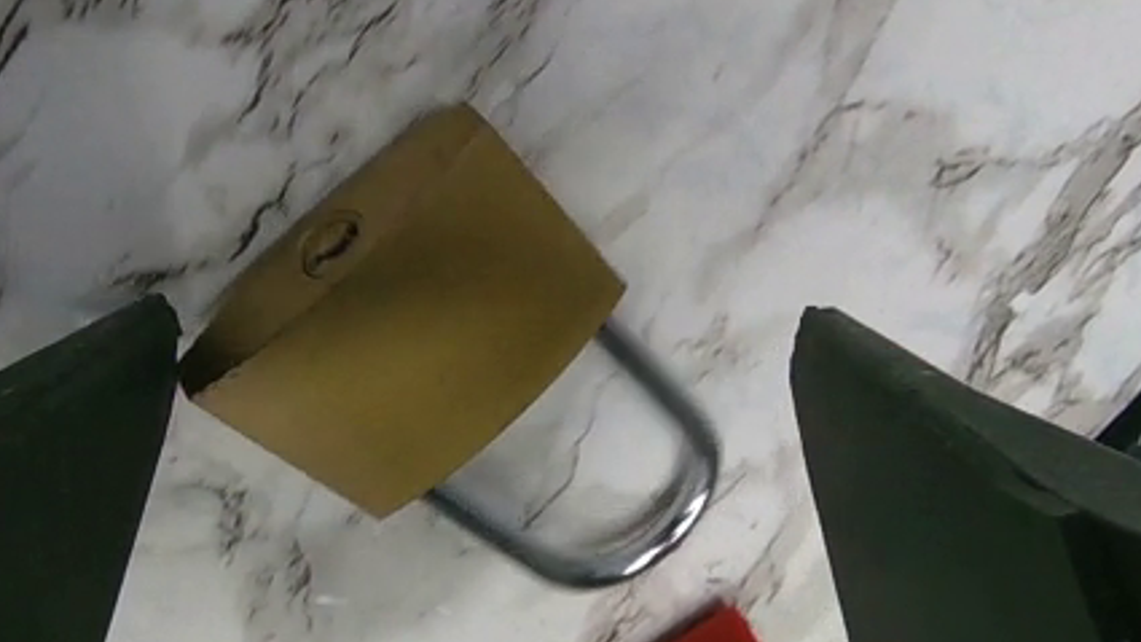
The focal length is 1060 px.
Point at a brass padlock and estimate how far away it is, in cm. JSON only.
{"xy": [433, 294], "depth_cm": 14.7}
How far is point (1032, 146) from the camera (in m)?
0.217
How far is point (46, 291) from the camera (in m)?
0.147
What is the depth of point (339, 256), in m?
0.143
